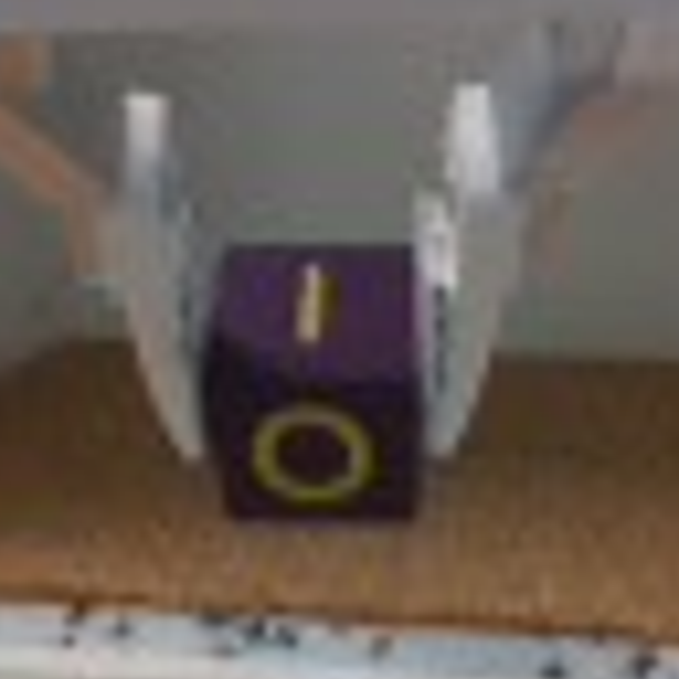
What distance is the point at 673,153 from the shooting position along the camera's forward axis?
51.5cm

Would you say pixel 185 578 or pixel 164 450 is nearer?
pixel 185 578

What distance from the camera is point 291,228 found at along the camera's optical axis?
53.6 centimetres

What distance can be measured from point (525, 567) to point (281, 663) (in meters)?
0.067

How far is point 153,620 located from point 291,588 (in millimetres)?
33

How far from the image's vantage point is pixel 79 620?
26.0cm

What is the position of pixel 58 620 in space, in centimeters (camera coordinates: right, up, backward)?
(-6.6, -6.6, -26.1)

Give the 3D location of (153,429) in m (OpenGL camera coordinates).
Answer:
(-0.066, -0.032, -0.394)

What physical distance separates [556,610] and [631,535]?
5.4 centimetres

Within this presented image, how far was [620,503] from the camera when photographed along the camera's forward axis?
32.4 cm

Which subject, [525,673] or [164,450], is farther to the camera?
[164,450]

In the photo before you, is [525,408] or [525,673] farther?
[525,408]

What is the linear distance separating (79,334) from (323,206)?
0.134 meters

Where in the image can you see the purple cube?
[312,376]

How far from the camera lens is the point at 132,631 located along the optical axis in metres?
0.258

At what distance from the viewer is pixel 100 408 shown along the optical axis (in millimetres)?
421

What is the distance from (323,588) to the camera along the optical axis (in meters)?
0.264

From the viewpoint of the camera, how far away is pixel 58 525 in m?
0.303
